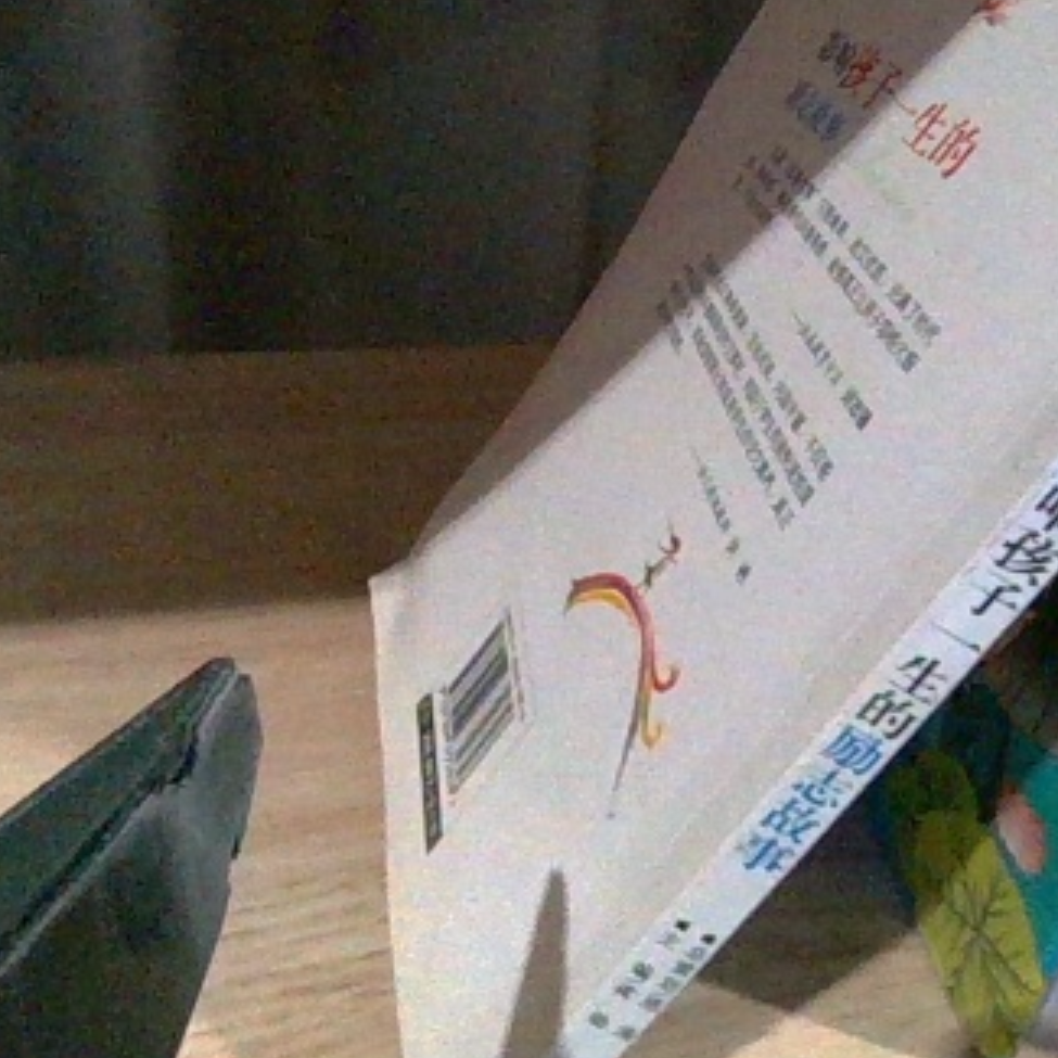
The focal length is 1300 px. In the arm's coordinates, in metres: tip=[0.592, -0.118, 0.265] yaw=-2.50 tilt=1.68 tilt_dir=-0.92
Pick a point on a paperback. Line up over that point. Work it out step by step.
Paperback: at (916, 467)
Going straight down, the gripper lands: below the image
Gap right in the image ≈ 0.022 m
Gap up in the image ≈ 0.049 m
Image right, in the arm's axes = (cos(yaw), sin(yaw)) = (cos(-2.50), sin(-2.50)) = (-0.801, -0.598)
Image up, in the arm's axes = (-sin(yaw), cos(yaw)) = (0.598, -0.801)
Move = gap right × image right + gap up × image up = 0.022 × (-0.801, -0.598) + 0.049 × (0.598, -0.801) = (0.012, -0.052) m
New position = tip + move = (0.592, -0.118) + (0.012, -0.052) = (0.604, -0.170) m
Length of the move = √(0.012² + (-0.052)²) = 0.053 m
Lined up before moving (within 0.02 m)? 0.053 ≥ 0.02, so no
